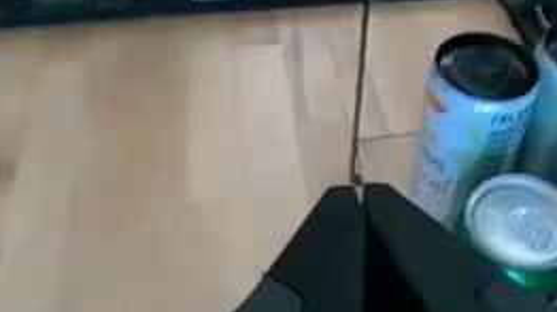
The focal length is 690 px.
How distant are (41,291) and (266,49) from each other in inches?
12.72

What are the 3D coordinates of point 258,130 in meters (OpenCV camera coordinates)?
(-0.018, -0.024, 0.615)

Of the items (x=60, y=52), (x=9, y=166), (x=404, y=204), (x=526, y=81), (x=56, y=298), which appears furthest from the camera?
(x=60, y=52)

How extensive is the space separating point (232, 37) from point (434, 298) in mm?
658

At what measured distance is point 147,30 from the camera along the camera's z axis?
28.29 inches

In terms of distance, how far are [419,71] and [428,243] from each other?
1.993 feet

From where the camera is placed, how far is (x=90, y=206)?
1.826 feet

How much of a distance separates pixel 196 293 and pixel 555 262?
0.264 m

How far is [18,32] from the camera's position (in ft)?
2.346

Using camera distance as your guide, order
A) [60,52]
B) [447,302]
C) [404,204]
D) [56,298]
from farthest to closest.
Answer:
1. [60,52]
2. [56,298]
3. [404,204]
4. [447,302]

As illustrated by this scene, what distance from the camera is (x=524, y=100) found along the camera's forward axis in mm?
353

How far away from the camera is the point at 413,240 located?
84 millimetres

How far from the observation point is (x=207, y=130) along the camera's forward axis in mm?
615

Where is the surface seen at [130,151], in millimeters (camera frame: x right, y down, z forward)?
(-128, -5, 599)

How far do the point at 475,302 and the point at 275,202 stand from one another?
49.2 centimetres

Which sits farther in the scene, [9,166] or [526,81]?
[9,166]

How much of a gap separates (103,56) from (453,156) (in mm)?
426

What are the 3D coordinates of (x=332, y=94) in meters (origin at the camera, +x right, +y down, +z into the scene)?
(0.052, -0.059, 0.648)

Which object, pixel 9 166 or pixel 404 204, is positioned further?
pixel 9 166

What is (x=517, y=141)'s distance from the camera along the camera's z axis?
373mm

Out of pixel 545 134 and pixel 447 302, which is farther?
pixel 545 134

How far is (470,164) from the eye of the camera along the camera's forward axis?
14.85 inches

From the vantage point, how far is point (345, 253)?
8.0 cm
